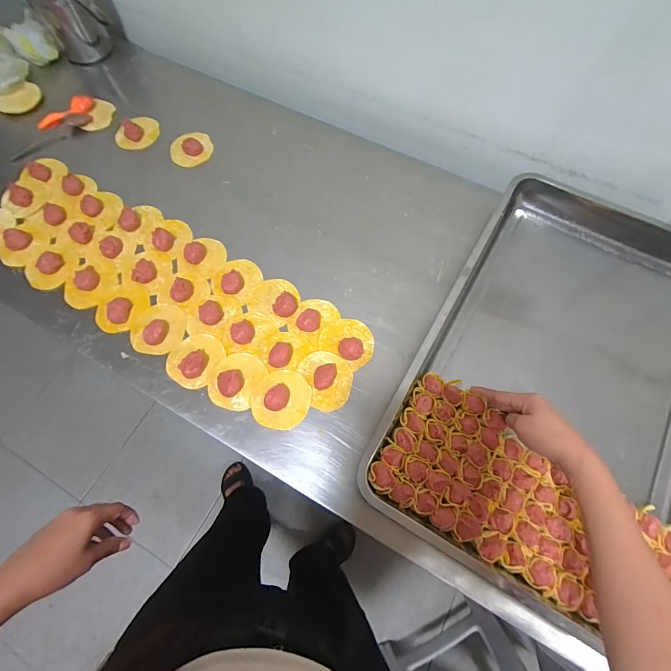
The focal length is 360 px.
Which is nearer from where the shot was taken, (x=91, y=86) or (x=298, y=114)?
(x=298, y=114)

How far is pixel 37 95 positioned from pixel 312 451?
889 millimetres

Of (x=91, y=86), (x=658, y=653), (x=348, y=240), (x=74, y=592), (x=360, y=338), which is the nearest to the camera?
(x=658, y=653)

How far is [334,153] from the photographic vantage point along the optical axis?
70.7cm

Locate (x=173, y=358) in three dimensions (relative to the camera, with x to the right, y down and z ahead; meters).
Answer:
(-0.243, 0.034, 0.538)

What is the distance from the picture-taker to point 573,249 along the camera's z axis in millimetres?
610

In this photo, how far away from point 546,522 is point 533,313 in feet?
1.006

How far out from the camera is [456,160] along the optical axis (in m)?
0.679

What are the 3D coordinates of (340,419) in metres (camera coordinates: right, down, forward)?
(0.007, 0.120, 0.512)

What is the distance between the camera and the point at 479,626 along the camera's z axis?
3.032ft

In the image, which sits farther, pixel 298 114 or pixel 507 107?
pixel 298 114

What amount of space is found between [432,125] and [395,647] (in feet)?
4.346

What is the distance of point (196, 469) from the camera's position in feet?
4.008

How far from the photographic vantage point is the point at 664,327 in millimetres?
562

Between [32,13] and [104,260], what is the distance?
1.922 ft

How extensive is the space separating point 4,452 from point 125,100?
118.1 centimetres

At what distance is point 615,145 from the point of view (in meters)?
0.548

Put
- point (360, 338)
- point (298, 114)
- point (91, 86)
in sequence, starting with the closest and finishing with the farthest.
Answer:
point (360, 338)
point (298, 114)
point (91, 86)

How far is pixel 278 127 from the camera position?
0.727 meters

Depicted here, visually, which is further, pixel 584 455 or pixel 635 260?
pixel 635 260

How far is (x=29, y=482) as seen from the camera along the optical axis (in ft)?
3.765

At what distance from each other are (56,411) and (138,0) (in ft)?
4.022

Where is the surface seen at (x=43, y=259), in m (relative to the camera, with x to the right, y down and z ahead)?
(-0.474, -0.123, 0.582)
